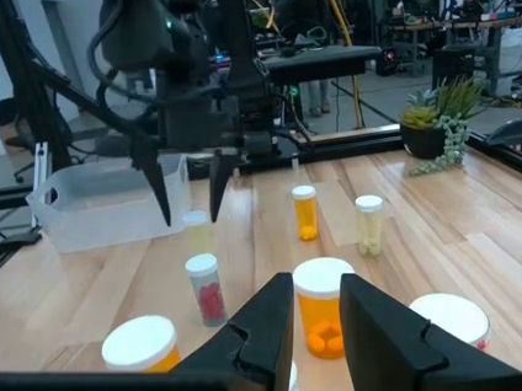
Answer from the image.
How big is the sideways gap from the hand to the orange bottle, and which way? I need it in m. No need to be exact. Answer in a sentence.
To line the gripper up with the orange bottle, it needs to move 0.02 m right.
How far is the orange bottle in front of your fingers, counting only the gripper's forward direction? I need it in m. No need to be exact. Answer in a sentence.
Counting only the direction the gripper points, the orange bottle is ahead of the jaw tips by 0.15 m.
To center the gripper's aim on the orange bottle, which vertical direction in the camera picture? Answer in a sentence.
To line up on the orange bottle, the camera view shows the gripper should go down.
